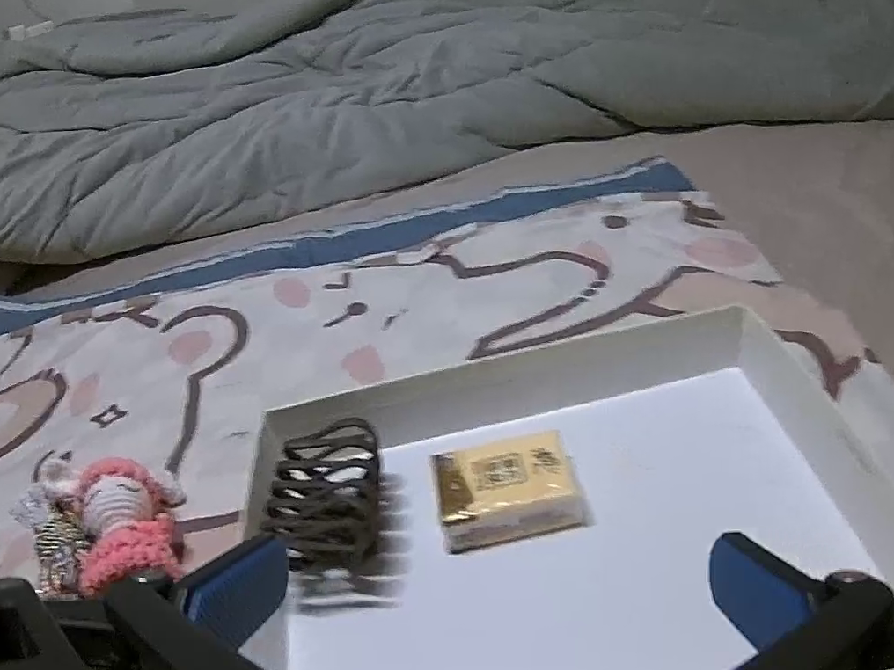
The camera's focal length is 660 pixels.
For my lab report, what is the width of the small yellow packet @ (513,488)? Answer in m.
~0.073 meters

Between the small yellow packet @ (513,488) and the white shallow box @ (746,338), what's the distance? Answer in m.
~0.189 meters

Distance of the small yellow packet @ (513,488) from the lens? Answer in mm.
~340 millimeters

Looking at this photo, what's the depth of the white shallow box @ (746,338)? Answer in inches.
~16.2 inches

